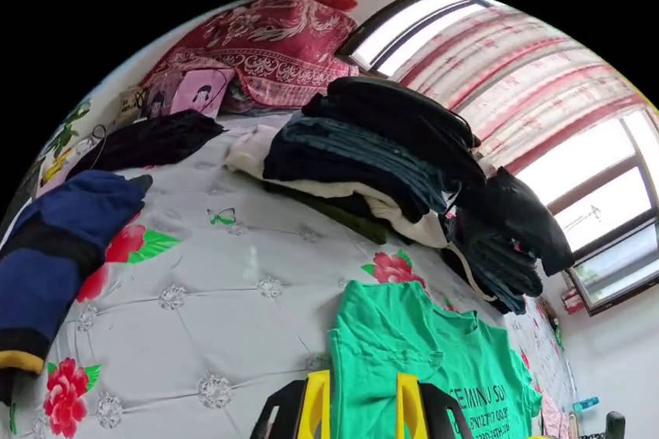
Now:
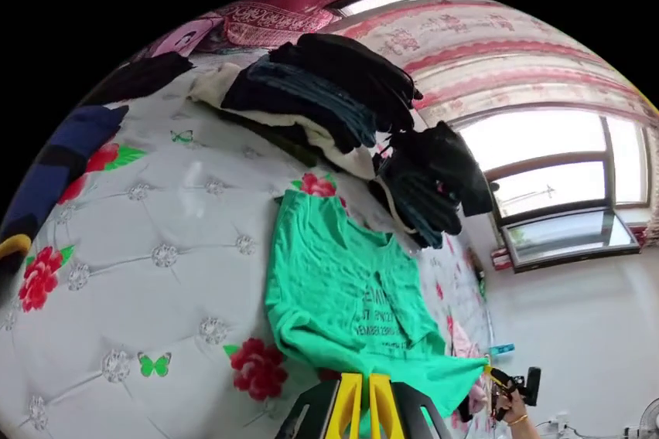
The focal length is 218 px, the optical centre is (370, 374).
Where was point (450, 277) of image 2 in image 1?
[531, 337]
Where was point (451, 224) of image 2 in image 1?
[532, 285]
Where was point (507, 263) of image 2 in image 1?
[579, 303]
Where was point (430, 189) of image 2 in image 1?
[507, 250]
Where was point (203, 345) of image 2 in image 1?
out of view
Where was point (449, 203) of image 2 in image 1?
[527, 262]
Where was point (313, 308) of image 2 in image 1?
hidden
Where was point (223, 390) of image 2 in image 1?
out of view
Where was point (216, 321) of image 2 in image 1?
out of view
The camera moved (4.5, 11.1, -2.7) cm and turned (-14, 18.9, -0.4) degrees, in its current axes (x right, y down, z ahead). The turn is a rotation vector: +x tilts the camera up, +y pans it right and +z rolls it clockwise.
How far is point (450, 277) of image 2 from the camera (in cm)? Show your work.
Match in image 1: (531, 337)
Lens distortion: too large to triangulate
Estimated depth ≈ 112.0 cm
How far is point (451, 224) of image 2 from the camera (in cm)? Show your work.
Match in image 1: (532, 285)
Lens distortion: too large to triangulate
Estimated depth ≈ 67.9 cm
